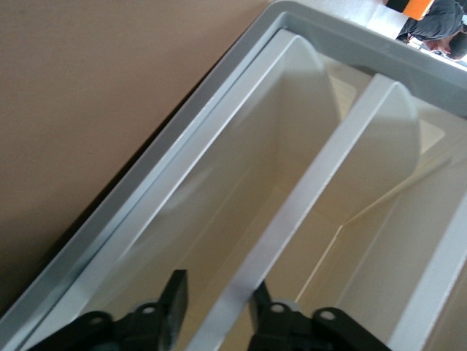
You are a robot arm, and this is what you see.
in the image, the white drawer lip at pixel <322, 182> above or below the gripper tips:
above
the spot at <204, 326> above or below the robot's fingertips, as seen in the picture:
below
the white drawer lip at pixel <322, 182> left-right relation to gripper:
right
